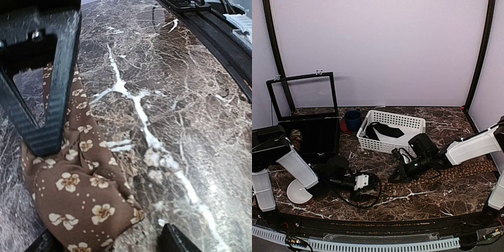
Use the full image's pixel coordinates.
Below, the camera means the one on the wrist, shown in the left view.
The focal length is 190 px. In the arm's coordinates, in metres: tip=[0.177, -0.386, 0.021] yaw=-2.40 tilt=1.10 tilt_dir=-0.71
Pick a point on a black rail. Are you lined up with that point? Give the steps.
Black rail: at (246, 62)
Going straight down, the gripper lands at: (111, 236)
Offset right in the image ≈ 0.156 m
Offset up in the image ≈ 0.148 m
Image right, in the arm's axes = (cos(yaw), sin(yaw)) = (cos(-2.40), sin(-2.40)) = (-0.737, -0.675)
Image up, in the arm's axes = (-sin(yaw), cos(yaw)) = (0.675, -0.737)
Move = offset right × image right + offset up × image up = 0.156 × (-0.737, -0.675) + 0.148 × (0.675, -0.737) = (-0.015, -0.214) m
New position = tip + move = (0.177, -0.386) + (-0.015, -0.214) = (0.162, -0.600) m
Distance to move = √((-0.015)² + (-0.214)²) = 0.215 m
Lined up (within 0.02 m)? 0.215 ≥ 0.02, so no
